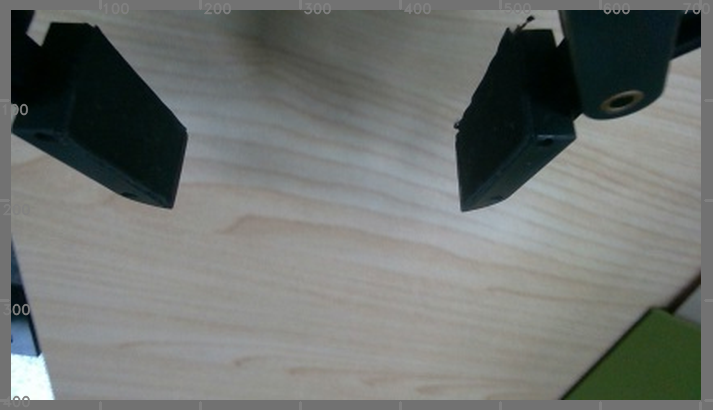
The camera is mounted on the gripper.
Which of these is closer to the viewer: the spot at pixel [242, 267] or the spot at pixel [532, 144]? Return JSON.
{"estimate": "spot at pixel [532, 144]"}
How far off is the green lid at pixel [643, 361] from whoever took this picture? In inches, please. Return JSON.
{"estimate_in": 7.5}
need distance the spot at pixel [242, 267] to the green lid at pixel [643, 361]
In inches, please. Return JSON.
{"estimate_in": 8.6}
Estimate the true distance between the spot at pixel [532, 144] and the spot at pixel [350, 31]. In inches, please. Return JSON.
{"estimate_in": 3.2}
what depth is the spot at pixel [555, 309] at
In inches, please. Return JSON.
{"estimate_in": 7.6}
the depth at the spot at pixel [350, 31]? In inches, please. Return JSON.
{"estimate_in": 4.7}
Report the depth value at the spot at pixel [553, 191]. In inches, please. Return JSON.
{"estimate_in": 6.1}
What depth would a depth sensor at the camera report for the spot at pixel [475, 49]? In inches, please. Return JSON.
{"estimate_in": 4.9}
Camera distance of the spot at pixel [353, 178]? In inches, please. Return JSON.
{"estimate_in": 5.8}
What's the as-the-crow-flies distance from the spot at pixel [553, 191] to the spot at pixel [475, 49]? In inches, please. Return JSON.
{"estimate_in": 2.8}
